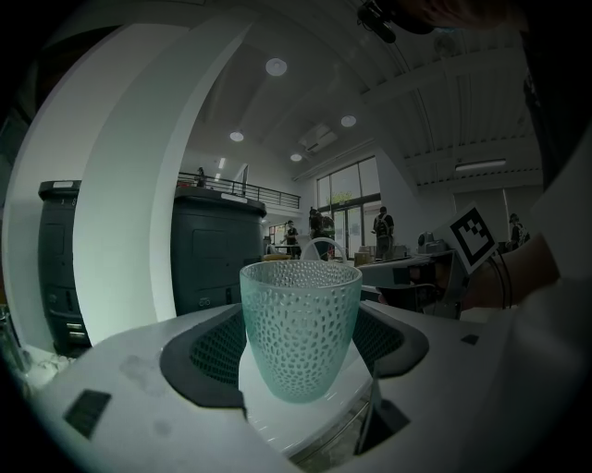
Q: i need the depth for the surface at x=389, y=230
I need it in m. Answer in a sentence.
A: In this image, the depth of the surface at x=389, y=230 is roughly 3.10 meters.
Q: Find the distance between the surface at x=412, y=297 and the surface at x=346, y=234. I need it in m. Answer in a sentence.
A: Taking depth into account, the surface at x=412, y=297 and the surface at x=346, y=234 are 5.97 meters apart.
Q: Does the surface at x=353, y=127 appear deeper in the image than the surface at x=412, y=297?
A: Yes
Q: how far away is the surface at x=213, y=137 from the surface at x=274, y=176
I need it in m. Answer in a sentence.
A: The straight-line distance between the surface at x=274, y=176 and the surface at x=213, y=137 is 3.18 meters.
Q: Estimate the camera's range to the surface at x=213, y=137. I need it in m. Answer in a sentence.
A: The distance from the camera to the surface at x=213, y=137 comes out to 4.21 meters.
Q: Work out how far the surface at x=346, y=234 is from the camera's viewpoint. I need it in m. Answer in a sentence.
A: From the viewpoint of this photo, the surface at x=346, y=234 is 5.82 meters away.
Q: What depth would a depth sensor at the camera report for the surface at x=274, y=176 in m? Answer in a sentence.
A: The camera is separated from the surface at x=274, y=176 by 6.41 meters.
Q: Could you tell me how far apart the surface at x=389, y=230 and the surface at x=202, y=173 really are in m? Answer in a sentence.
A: The actual distance between the surface at x=389, y=230 and the surface at x=202, y=173 is close to 7.16 meters.
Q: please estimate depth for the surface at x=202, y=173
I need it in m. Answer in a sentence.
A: Along the camera's viewing axis, the surface at x=202, y=173 is 5.01 meters out.
